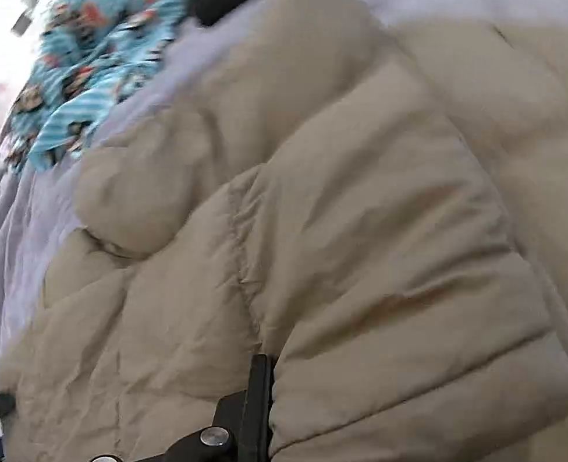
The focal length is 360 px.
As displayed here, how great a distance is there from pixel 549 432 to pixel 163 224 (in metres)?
0.17

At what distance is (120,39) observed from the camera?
38.1cm

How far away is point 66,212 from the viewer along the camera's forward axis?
330 millimetres

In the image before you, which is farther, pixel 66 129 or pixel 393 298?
pixel 66 129

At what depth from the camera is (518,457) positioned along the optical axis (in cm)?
7.1

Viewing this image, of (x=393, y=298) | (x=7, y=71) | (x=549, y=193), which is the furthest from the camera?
(x=7, y=71)

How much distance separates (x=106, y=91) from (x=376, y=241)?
1.378 feet

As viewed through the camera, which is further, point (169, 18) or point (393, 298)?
point (169, 18)

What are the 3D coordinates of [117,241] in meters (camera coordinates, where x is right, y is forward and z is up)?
(-0.089, 0.178, -0.004)

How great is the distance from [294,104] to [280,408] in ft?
0.35

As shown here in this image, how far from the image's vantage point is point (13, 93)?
1367 millimetres

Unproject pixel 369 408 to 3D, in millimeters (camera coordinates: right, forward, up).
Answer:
(17, 61, -33)

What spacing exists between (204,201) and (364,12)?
106mm

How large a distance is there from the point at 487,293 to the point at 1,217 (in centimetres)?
80.6

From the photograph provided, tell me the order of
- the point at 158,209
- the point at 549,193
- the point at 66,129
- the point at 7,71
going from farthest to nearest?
the point at 7,71 → the point at 66,129 → the point at 158,209 → the point at 549,193

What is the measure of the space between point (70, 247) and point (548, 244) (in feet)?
0.86

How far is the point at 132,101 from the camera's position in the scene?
1.115 ft

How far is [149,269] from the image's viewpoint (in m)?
0.17

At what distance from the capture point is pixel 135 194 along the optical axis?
0.552 ft

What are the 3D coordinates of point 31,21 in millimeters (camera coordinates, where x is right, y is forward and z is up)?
(-1229, 1232, 1103)

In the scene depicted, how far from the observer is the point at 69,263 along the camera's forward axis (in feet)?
0.70

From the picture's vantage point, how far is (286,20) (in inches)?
5.25

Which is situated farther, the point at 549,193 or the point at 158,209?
the point at 158,209
